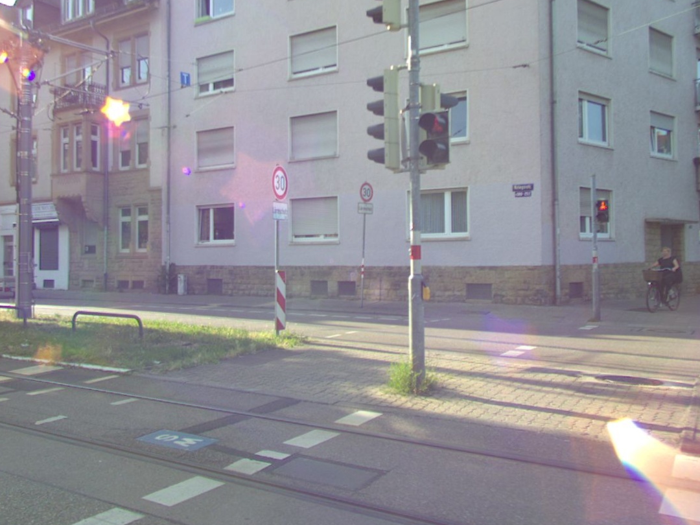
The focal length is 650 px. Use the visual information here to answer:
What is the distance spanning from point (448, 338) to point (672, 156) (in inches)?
641

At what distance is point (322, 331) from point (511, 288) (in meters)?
7.77

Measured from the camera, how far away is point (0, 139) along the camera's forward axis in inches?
1241

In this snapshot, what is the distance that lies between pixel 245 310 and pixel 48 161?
15224mm

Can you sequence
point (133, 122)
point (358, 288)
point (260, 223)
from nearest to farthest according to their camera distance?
point (358, 288) < point (260, 223) < point (133, 122)

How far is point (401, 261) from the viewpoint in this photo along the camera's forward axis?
68.2 feet

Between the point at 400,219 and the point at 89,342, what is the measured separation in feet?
39.2

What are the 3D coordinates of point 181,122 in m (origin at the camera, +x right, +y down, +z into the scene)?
(-6.83, -5.50, 25.45)

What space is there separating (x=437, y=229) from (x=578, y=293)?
4564mm

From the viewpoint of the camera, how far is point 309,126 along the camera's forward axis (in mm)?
22638

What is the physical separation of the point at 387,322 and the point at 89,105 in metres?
19.2

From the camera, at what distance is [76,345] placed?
10.4m

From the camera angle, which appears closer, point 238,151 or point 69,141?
point 238,151

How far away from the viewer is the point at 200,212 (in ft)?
82.3

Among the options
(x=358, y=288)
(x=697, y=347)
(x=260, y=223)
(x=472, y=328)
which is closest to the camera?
(x=697, y=347)

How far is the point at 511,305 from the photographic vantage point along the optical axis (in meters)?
19.1

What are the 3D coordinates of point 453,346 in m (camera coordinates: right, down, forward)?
(1.73, 1.37, 11.23)

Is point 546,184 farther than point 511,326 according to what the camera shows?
Yes

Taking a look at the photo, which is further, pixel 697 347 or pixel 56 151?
pixel 56 151

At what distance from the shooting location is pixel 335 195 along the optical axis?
22.0 m

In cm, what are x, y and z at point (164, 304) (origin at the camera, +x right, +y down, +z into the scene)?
(-696, 153, 2381)

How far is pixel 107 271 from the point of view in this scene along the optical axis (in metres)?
27.6

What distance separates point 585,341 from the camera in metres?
11.9
